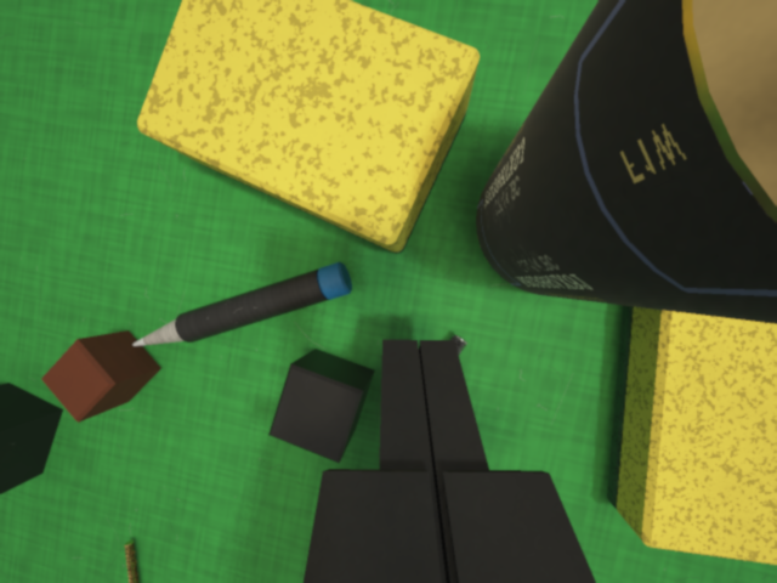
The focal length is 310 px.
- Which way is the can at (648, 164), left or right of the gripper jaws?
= right
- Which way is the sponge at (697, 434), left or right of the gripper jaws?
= right
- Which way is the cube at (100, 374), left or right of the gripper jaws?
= left
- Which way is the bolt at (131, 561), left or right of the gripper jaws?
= left
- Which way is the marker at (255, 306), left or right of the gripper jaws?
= left
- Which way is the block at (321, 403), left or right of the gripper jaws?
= left
